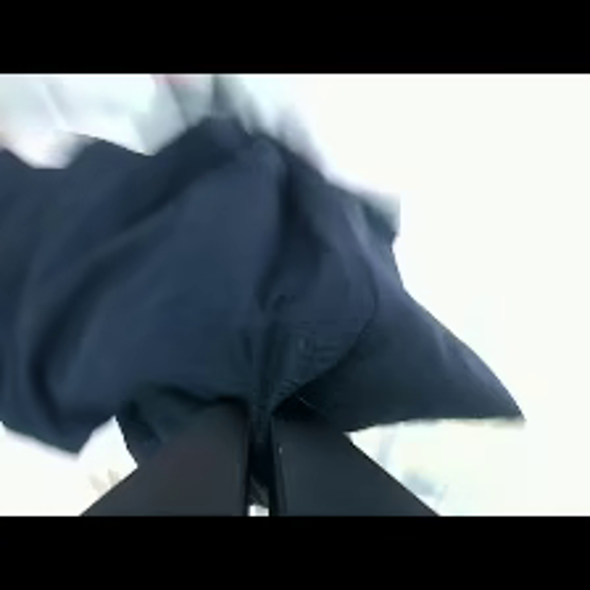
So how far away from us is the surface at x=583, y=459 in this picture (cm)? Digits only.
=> 34.5
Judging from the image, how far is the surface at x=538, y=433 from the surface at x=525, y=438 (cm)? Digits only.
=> 0.8
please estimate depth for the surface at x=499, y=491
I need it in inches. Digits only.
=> 14.2
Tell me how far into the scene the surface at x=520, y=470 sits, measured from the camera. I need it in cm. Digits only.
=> 35.7
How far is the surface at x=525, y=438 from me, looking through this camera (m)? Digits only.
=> 0.359
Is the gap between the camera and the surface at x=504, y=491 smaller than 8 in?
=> No.
